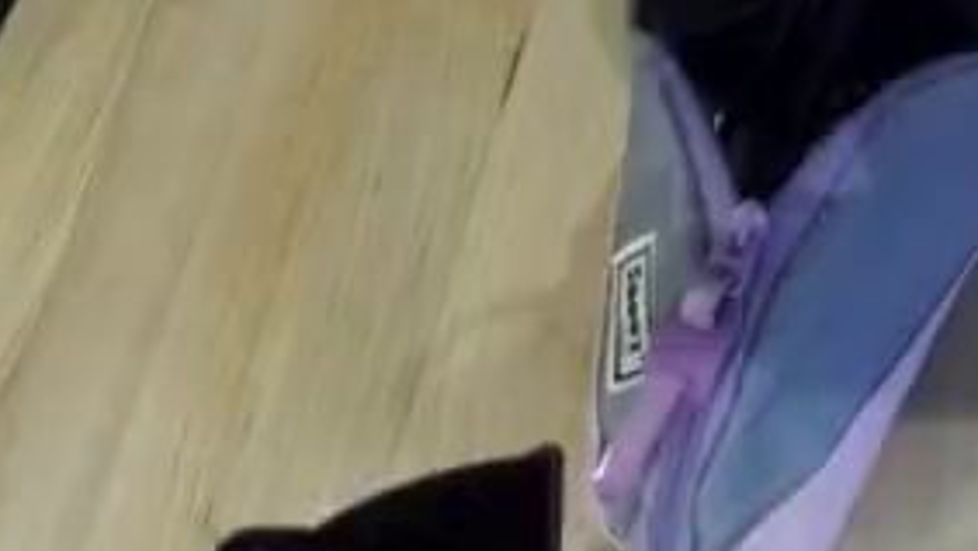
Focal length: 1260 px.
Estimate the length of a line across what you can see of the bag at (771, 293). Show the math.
Real span ≈ 8.9 cm
Edge pixels: (607, 275), (945, 313)
Span in pixels = √((945 − 607)² + (313 − 275)²) = 340 px
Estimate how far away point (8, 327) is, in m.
0.426
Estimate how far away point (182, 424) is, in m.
0.405
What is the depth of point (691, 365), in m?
0.296
